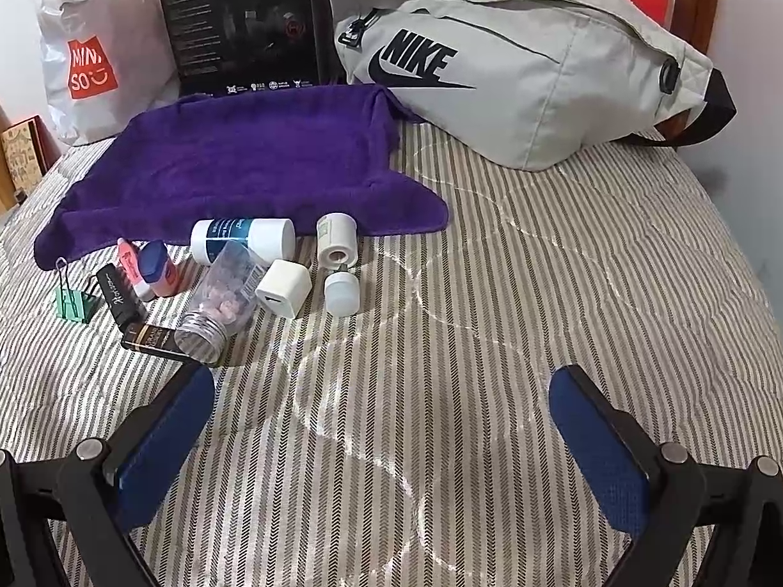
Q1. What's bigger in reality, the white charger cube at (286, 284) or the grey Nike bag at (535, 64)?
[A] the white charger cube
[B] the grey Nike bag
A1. [B] the grey Nike bag

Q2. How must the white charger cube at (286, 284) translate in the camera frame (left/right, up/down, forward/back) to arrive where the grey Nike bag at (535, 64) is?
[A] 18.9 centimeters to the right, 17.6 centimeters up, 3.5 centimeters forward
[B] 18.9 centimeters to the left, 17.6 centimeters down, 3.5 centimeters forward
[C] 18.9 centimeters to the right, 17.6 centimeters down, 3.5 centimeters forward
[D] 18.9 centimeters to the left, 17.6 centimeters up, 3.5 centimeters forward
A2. [A] 18.9 centimeters to the right, 17.6 centimeters up, 3.5 centimeters forward

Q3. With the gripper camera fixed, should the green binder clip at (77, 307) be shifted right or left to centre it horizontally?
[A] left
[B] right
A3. [B] right

